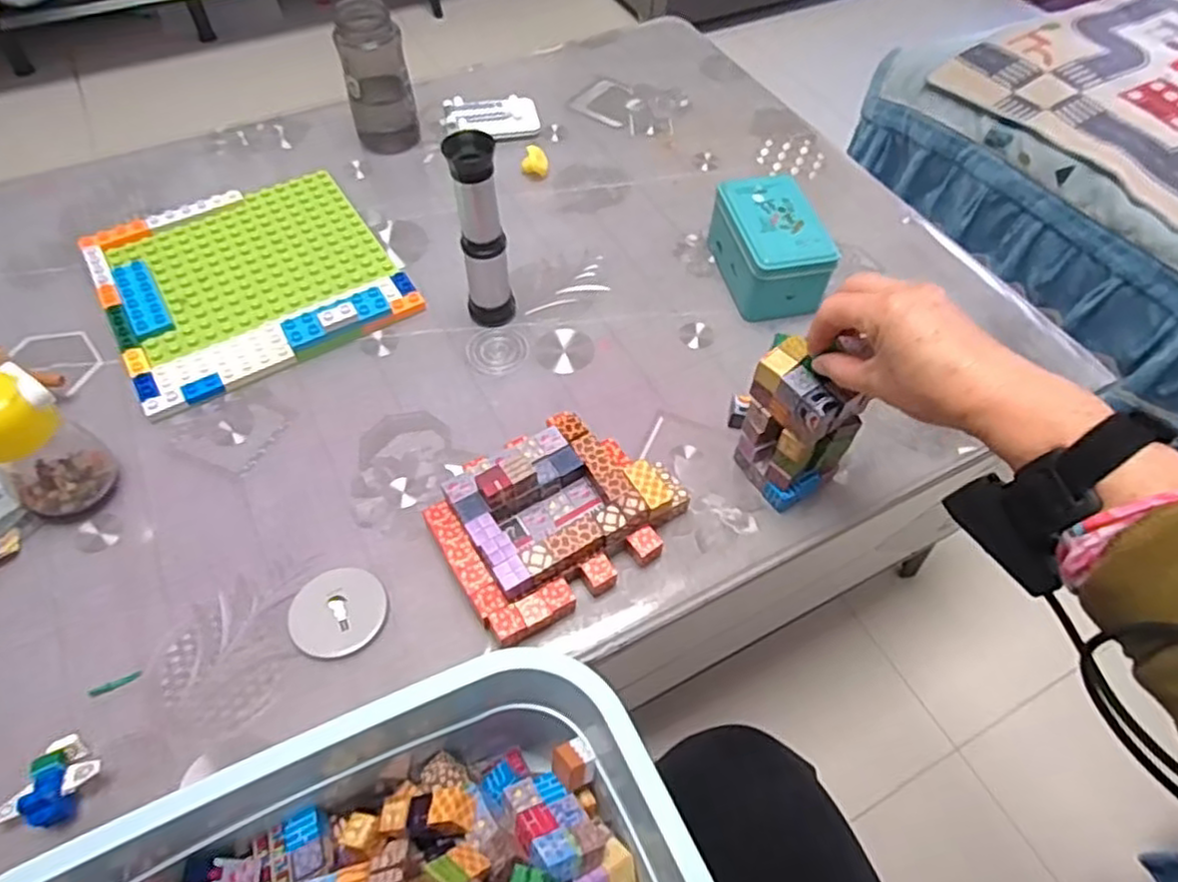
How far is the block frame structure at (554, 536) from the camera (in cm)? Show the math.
Edges: (462, 591), (668, 470)
Real span ≈ 18.0 cm
Span in the image = √((668 - 462)² + (591 - 470)²) = 239 px
Focal length ≈ 700 px
Distance from the camera = focal length · real span / span in the image = 700 · 18.0 / 239 = 52.7 cm
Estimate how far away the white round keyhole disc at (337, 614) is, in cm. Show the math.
Edges: (286, 614), (388, 614)
Real span ≈ 7.3 cm
Span in the image = 388 - 286 = 102 px
Distance from the camera = focal length · real span / span in the image = 700 · 7.3 / 102 = 50.1 cm
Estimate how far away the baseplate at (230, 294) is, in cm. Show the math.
Edges: (119, 353), (388, 245)
Real span ≈ 28.2 cm
Span in the image = √((388 - 119)² + (353 - 245)²) = 290 px
Distance from the camera = focal length · real span / span in the image = 700 · 28.2 / 290 = 68.1 cm
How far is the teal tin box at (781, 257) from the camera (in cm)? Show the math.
Edges: (771, 176), (771, 320)
Real span ≈ 14.0 cm
Span in the image = 320 - 176 = 144 px
Distance from the camera = focal length · real span / span in the image = 700 · 14.0 / 144 = 68.1 cm
